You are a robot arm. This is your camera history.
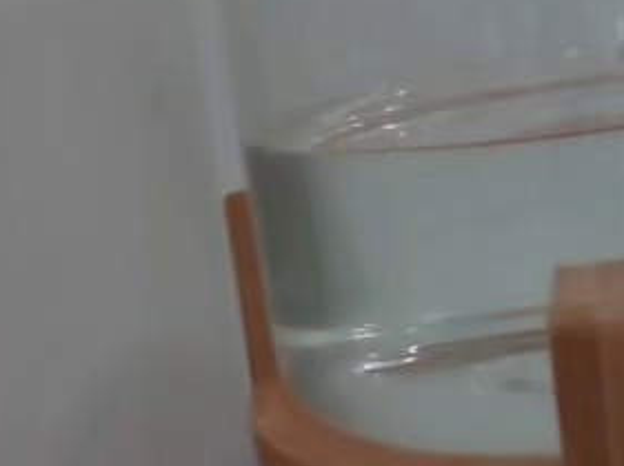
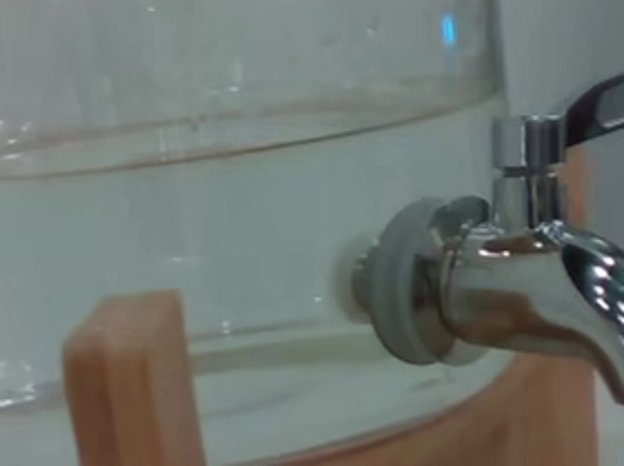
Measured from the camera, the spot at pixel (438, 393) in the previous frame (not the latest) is 25.9 cm away.
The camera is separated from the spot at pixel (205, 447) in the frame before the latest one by 47.0 cm.
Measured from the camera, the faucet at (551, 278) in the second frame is 24.2 cm away.
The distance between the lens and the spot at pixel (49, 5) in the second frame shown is 24.9 cm.
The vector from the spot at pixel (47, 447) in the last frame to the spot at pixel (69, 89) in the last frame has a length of 6.8 cm.
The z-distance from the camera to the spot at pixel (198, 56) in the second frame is 24.5 cm.
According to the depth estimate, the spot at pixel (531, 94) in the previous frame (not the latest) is 24.6 cm from the camera.
